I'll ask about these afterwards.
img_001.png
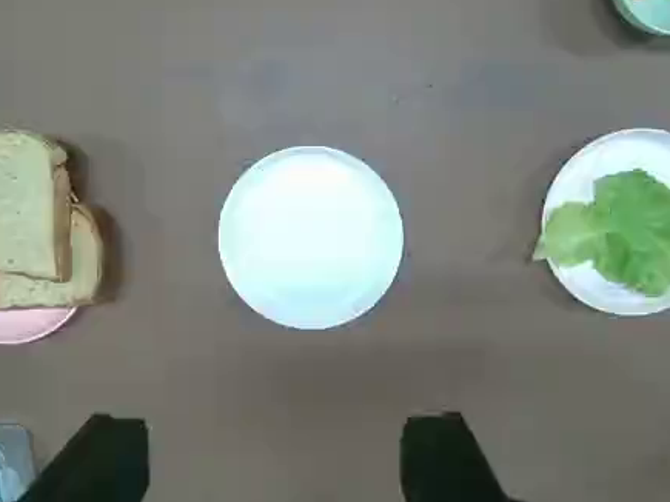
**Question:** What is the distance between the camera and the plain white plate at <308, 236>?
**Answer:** 61.0 cm

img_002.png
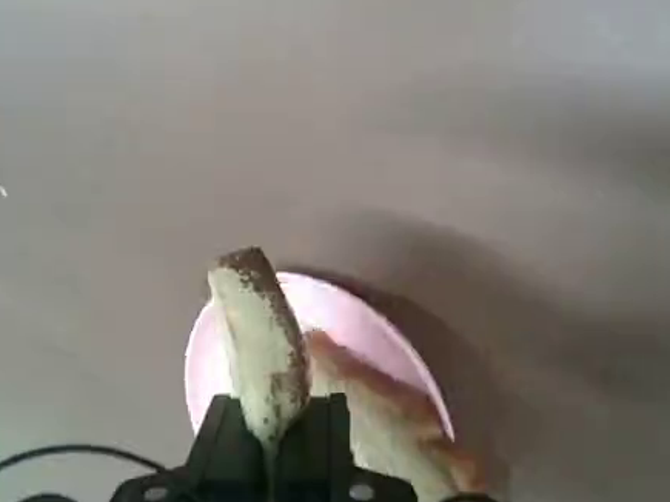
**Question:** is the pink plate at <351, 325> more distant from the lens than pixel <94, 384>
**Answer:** nope

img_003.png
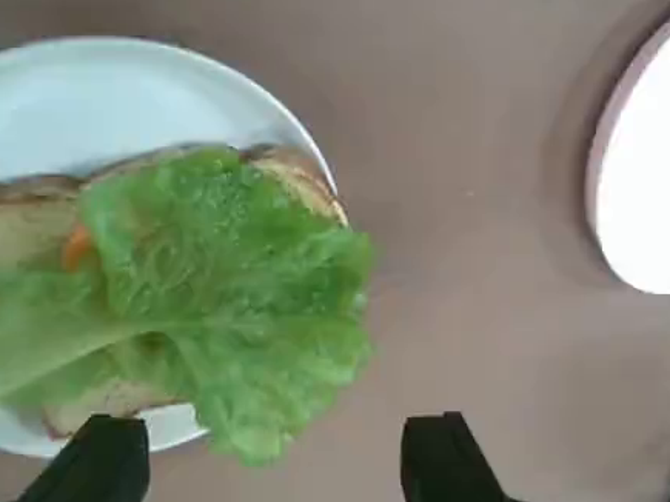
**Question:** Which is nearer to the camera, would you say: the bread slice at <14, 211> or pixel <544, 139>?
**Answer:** the bread slice at <14, 211>

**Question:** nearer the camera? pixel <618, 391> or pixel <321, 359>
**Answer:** pixel <321, 359>

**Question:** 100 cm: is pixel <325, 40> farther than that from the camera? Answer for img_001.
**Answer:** nope

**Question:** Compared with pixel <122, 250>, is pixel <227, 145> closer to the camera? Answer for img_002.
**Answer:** yep

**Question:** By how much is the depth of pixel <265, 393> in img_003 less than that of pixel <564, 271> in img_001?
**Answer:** 36.2 cm

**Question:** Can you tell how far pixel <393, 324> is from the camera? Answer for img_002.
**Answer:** 35.3 cm

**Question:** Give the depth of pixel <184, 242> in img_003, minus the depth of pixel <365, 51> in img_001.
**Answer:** -38.0 cm

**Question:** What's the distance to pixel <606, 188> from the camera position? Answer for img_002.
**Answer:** 27.7 cm

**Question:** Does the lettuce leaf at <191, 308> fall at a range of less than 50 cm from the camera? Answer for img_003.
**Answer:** yep

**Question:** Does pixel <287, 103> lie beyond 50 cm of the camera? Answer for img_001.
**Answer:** yep

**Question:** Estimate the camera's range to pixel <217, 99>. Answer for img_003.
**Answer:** 22.3 cm

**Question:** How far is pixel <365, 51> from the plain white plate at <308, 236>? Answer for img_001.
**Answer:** 19.4 cm

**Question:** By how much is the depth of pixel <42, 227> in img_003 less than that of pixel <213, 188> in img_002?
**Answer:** 19.5 cm

